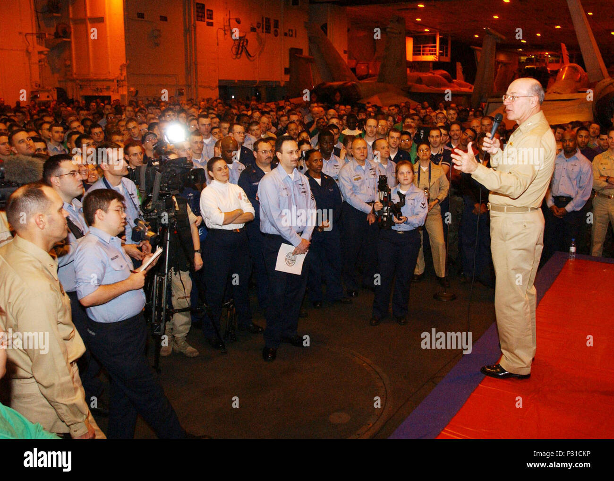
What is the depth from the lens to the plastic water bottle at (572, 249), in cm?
624.6
